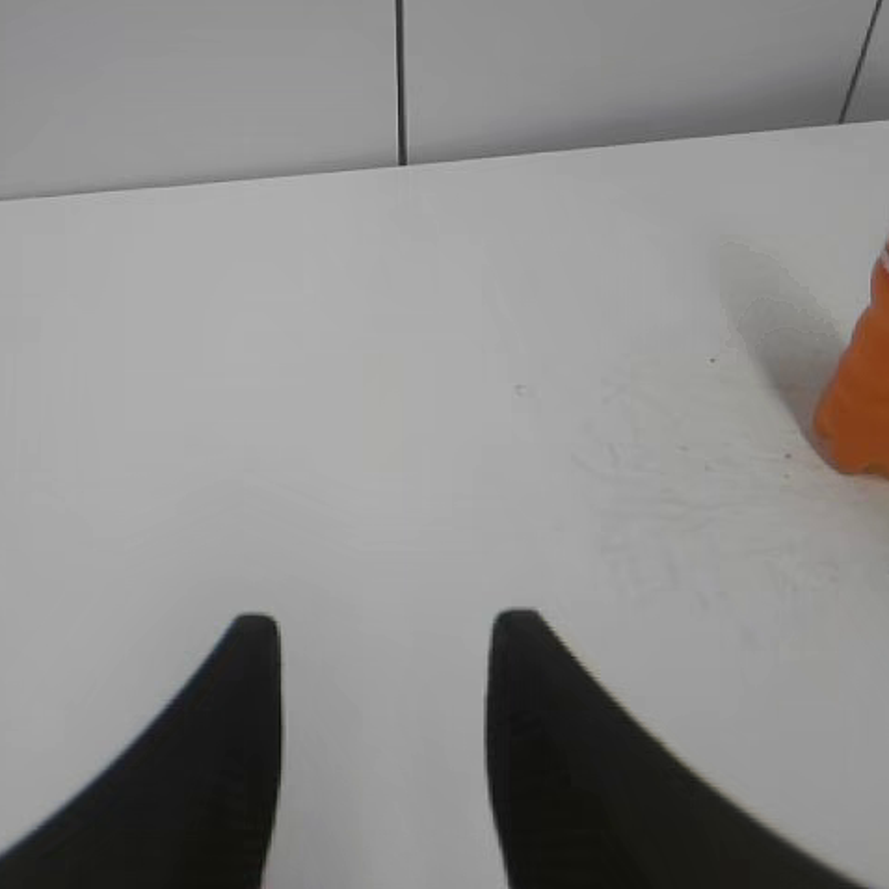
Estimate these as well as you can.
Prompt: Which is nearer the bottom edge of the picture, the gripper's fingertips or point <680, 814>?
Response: point <680, 814>

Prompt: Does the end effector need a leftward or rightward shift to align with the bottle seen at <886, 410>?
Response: right

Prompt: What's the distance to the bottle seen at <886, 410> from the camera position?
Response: approximately 0.457 m

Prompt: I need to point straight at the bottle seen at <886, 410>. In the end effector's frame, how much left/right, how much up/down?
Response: right: 0.254 m / down: 0.087 m

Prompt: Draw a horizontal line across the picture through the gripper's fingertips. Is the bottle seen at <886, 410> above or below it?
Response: above

